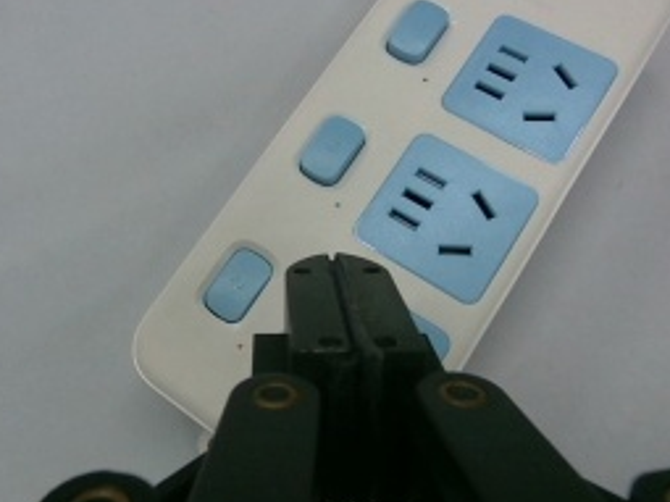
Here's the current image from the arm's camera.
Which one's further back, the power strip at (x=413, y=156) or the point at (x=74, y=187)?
the point at (x=74, y=187)
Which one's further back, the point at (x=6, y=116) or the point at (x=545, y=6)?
the point at (x=6, y=116)
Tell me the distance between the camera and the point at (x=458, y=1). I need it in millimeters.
Roughly 162mm from the viewpoint.
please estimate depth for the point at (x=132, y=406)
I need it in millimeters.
Approximately 160mm.
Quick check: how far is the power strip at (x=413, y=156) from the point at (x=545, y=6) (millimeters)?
roughly 57mm
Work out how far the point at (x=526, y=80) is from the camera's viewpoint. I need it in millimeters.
I'd estimate 153mm.
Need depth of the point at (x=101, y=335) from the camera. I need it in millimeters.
167mm from the camera.
